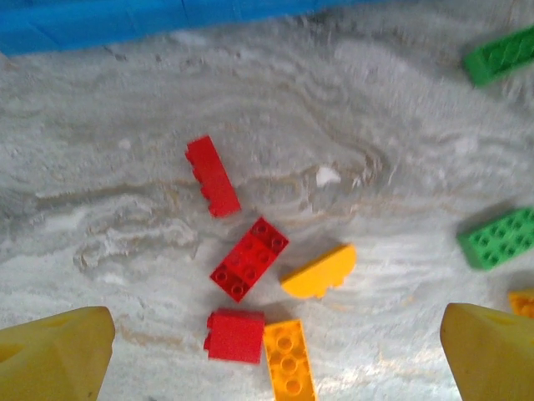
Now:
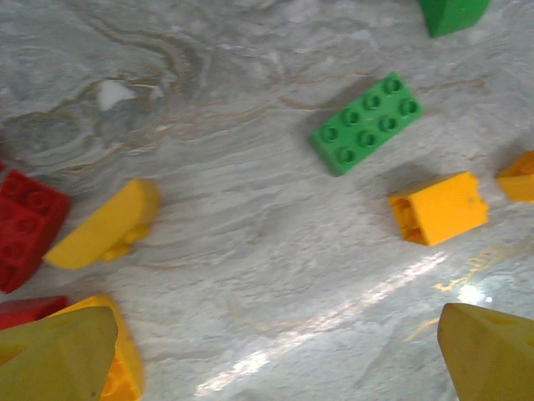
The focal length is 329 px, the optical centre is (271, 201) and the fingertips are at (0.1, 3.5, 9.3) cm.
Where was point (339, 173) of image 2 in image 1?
[478, 268]
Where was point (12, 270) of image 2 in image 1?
[245, 287]
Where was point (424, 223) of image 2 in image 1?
out of view
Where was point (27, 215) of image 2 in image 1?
[263, 250]
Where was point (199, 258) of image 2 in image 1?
[364, 307]
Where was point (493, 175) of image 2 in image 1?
out of view
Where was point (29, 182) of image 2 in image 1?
[271, 227]
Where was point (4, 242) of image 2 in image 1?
[248, 266]
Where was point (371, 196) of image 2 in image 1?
[496, 290]
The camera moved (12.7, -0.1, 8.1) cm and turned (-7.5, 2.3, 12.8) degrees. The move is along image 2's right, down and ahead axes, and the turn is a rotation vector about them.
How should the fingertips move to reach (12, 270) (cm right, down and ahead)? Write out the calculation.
In image 1: (245, 287)
Lens distortion: small
Corrected for the turn = (245, 287) rotated by (7.5, -2.3, -12.8) degrees = (247, 248)
Parallax in x = 247 - 12 = 235 px
Pixels from centre = 247 - 271 = -24 px
Depth = (focal length × move right - pixels from centre × move ahead) / parallax = (329 × 12.7 - (-24) × 8.1) / 235 = (4178.3 - (-194.4)) / 235 = 4372.7 / 235 = 18.6 cm
Right of the camera ≈ -14.9 cm
Down from the camera ≈ 4.0 cm
Offset = (right, down, depth) - fingertips = (-14.9, 4.0, 18.6) - (0.1, 3.5, 9.3) = (-15.0, 0.5, 9.3) cm
Between the fingers? no
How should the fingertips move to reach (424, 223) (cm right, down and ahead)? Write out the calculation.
In image 1: out of view, so can't triangulate
Depth ≈ 18.2 cm
Right of the camera ≈ 8.6 cm
Down from the camera ≈ 1.3 cm
Offset = (right, down, depth) - fingertips = (8.6, 1.3, 18.2) - (0.1, 3.5, 9.3) = (8.5, -2.2, 8.9) cm
Between the fingers? no
